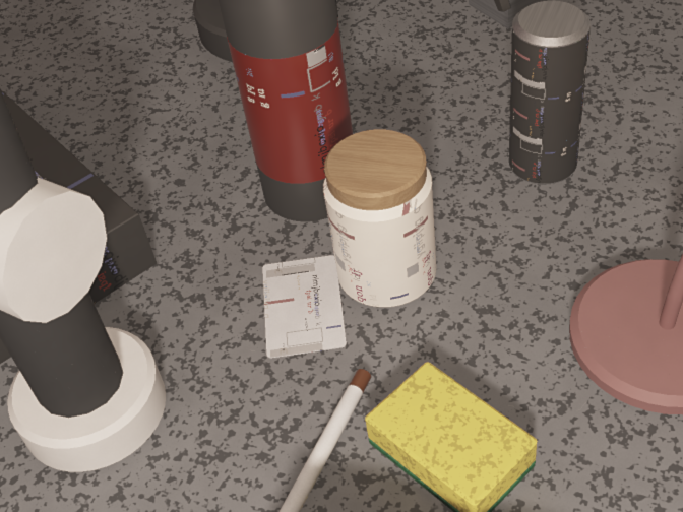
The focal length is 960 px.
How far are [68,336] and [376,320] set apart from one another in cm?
21.2

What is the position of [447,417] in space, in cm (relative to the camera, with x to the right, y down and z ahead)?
(6.3, 9.6, 56.8)

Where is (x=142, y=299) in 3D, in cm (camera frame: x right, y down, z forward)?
(-14.3, 3.1, 69.9)

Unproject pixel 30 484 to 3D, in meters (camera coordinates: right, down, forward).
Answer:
(-0.192, 0.141, 0.603)

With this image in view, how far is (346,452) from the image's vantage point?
592 mm

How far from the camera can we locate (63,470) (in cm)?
60.7

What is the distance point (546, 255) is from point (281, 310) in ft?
0.635

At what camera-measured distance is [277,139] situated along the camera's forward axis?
678 mm

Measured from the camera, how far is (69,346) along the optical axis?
0.550 metres

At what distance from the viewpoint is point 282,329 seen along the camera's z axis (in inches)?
26.13

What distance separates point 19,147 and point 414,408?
10.49 inches

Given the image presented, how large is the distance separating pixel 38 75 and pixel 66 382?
0.435 m

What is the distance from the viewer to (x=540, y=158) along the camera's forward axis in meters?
0.711

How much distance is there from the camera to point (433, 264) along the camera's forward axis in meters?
0.663

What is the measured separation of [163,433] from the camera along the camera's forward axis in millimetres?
617

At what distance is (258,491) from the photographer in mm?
581
